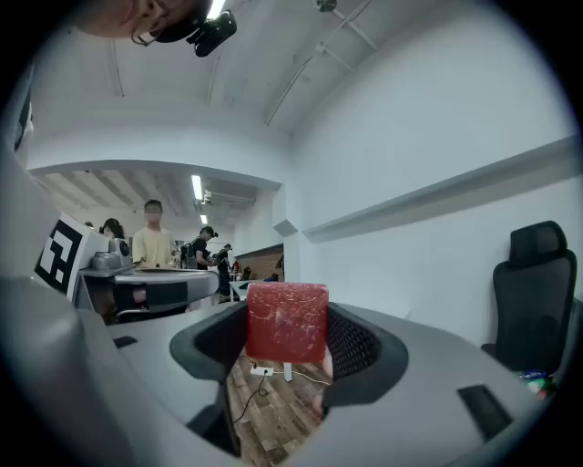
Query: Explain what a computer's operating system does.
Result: It manages the computer's hardware and lets other programs run on it.
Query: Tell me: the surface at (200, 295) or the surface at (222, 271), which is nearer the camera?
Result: surface at (200, 295)
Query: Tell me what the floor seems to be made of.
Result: Wood or wood-look planks.
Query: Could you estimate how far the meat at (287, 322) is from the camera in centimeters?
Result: 8
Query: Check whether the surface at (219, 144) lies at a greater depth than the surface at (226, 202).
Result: nope
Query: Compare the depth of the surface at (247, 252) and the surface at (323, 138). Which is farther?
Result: surface at (247, 252)
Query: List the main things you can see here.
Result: There is a gripper with a red block, some people, a black office chair, a black-and-white marker, tables and a ceiling light.
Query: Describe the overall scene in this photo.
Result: A gripper holds a reddish block in a bright, white-walled room, seen through a wide fisheye lens. Several people stand in the background near tables, and an office chair is on the right. Part of someone's head shows at the top left.
